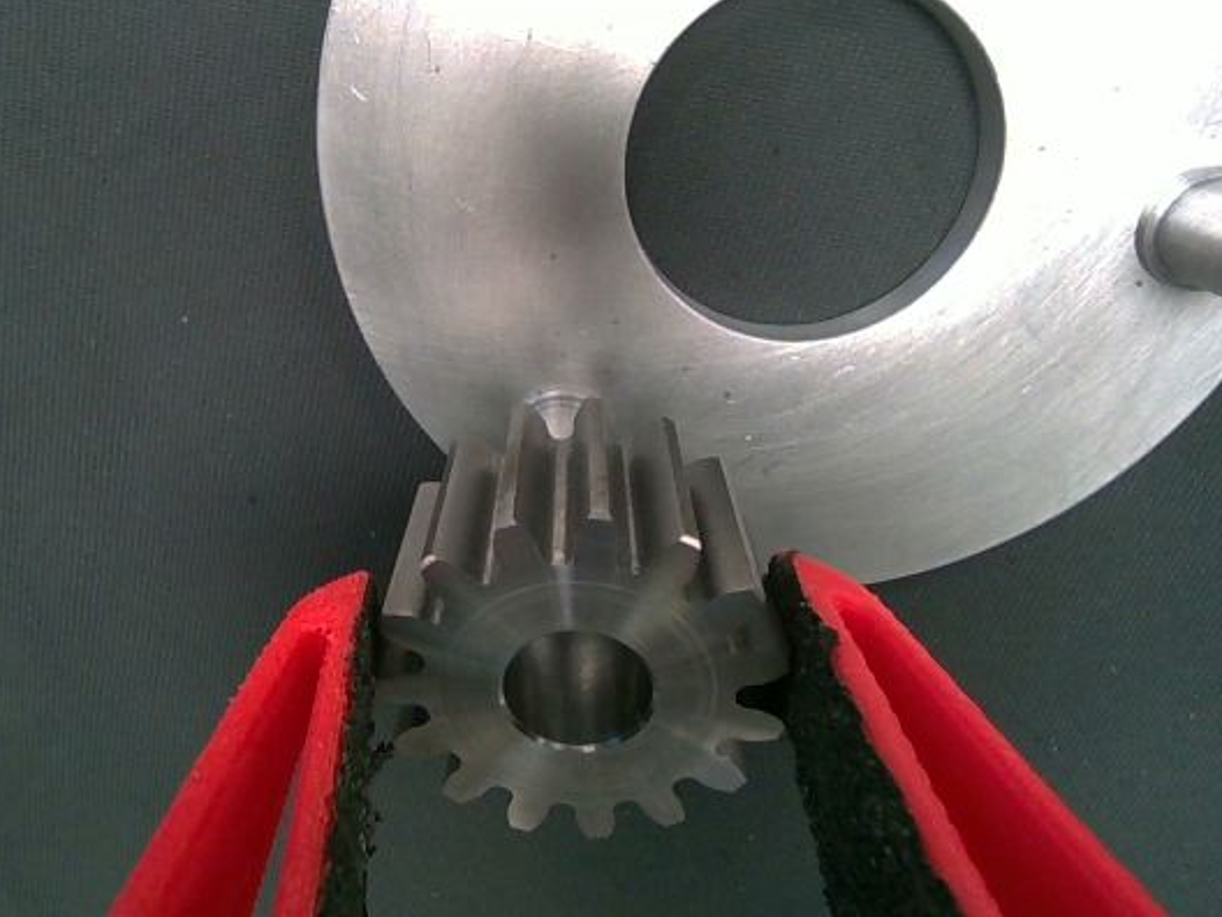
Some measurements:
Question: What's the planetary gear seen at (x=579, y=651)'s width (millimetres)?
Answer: 38

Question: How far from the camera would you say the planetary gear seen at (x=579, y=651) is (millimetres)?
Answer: 93

